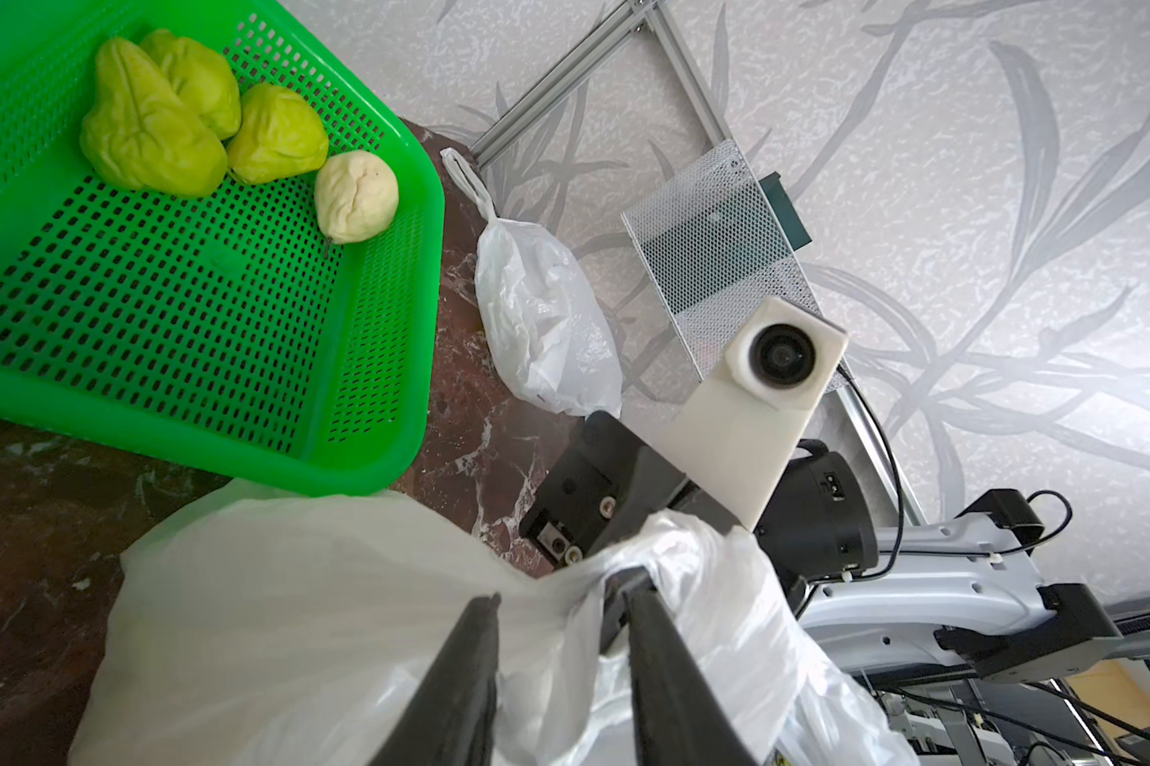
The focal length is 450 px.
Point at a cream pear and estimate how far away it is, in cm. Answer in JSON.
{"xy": [355, 196], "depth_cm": 42.5}
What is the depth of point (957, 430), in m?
0.633
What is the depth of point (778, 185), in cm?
66.3
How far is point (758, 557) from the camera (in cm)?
13.1
